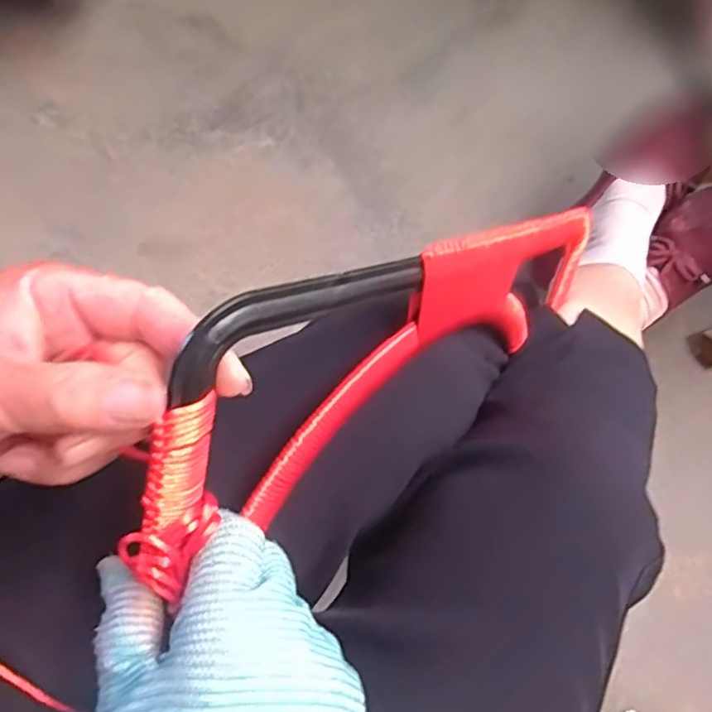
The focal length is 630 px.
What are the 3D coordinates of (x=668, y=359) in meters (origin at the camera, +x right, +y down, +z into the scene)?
(0.370, 0.004, 0.744)

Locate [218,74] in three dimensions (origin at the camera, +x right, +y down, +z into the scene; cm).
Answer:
(-19.1, -39.2, 87.5)

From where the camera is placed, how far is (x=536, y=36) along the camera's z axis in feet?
2.95

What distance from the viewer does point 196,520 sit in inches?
8.79

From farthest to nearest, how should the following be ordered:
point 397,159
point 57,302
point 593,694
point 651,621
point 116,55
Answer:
point 116,55
point 397,159
point 651,621
point 593,694
point 57,302

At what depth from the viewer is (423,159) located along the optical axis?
803mm

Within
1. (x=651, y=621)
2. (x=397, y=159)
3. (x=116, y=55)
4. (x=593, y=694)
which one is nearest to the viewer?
(x=593, y=694)

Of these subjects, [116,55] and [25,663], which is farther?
[116,55]

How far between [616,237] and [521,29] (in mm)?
488

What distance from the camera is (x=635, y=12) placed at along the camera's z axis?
3.041ft

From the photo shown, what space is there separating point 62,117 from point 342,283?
2.661 ft

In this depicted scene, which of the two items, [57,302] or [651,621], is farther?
[651,621]

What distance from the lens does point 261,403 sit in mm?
290

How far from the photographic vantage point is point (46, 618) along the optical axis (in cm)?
26.9

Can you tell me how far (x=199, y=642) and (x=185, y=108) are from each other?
2.700 feet

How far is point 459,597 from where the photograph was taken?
0.842 ft

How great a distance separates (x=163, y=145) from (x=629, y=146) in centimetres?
56.8

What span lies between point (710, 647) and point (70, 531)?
24.95 inches

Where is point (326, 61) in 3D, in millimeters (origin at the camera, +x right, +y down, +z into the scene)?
(-40, -396, 846)

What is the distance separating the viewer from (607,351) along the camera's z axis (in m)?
0.39

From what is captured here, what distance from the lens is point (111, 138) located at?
847 millimetres

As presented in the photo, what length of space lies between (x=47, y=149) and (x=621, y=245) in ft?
2.44

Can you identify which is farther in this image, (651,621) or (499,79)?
(499,79)
